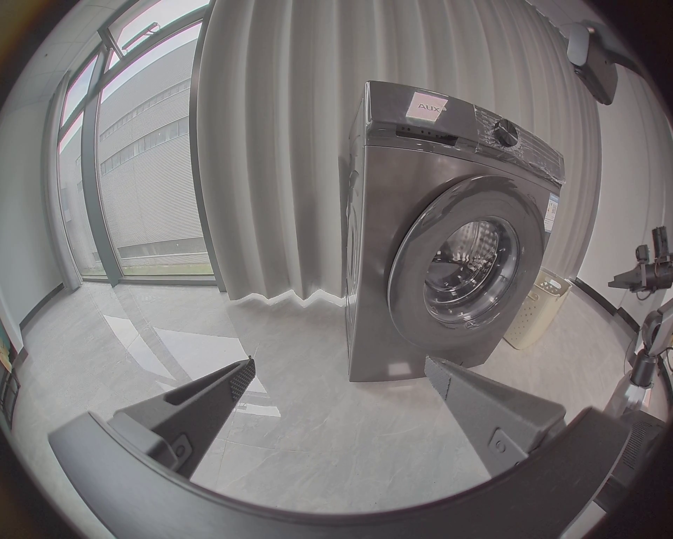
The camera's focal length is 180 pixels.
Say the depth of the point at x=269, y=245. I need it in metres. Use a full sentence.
The distance from the camera to the point at x=269, y=245 is 0.907 m.
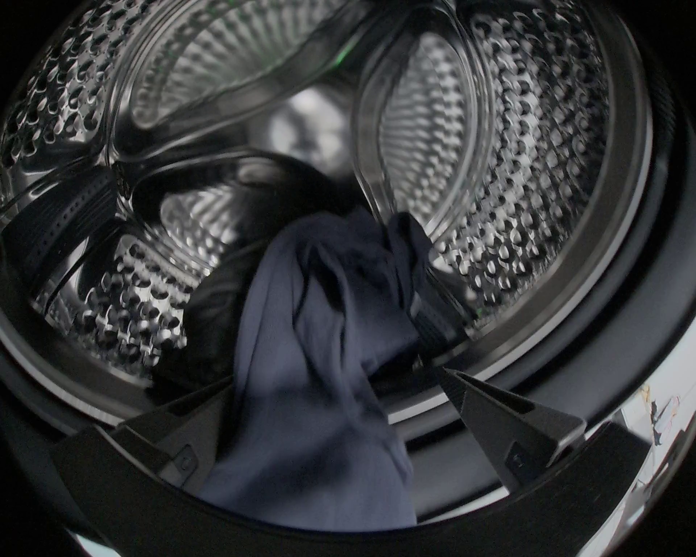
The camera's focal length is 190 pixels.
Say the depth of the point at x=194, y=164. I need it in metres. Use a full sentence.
The distance from the camera to the point at x=194, y=164 is 0.140 m.
